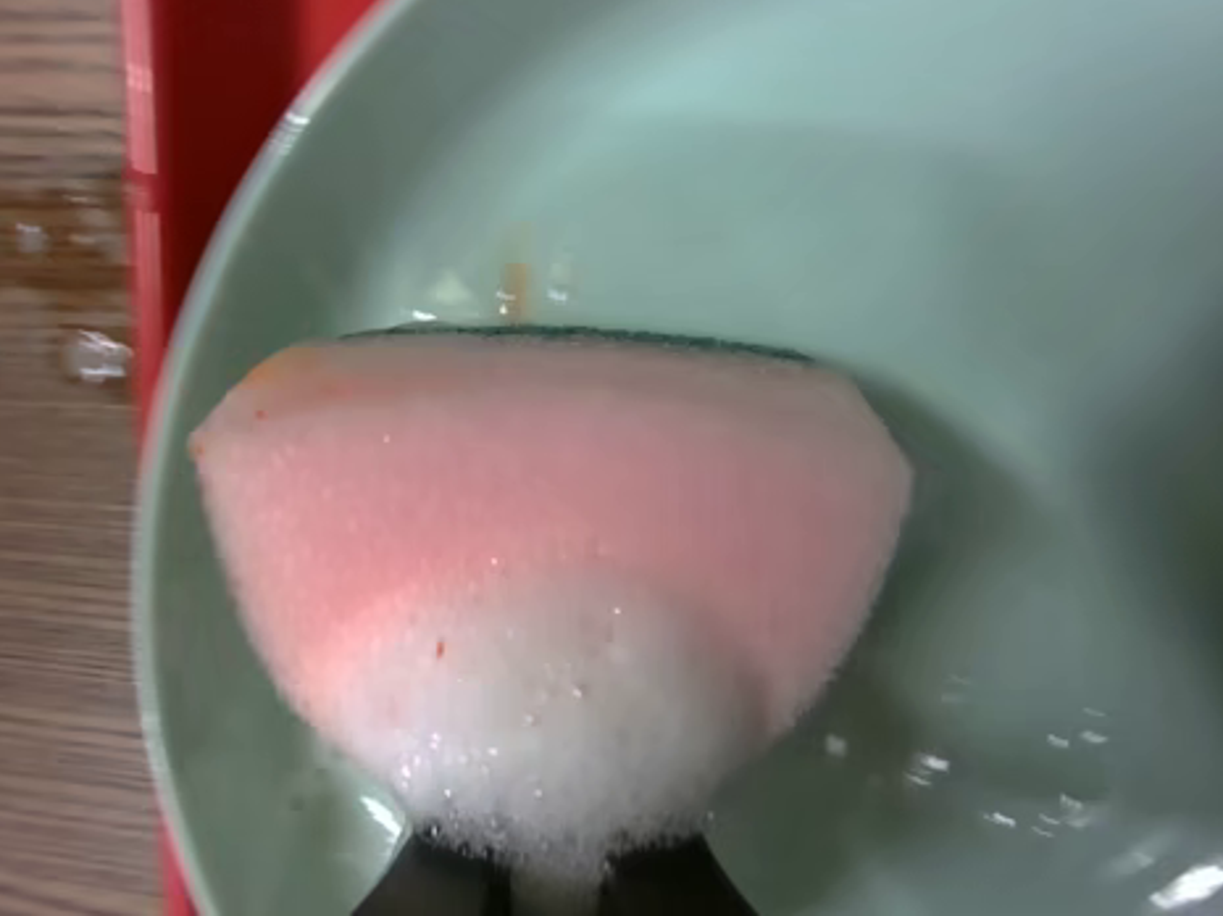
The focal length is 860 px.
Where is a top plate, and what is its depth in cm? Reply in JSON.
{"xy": [1016, 182], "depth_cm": 8.7}
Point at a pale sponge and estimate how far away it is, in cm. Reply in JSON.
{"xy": [553, 530], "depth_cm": 7.4}
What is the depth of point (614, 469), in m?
0.07
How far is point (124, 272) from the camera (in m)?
0.12
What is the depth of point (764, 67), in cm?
8.8
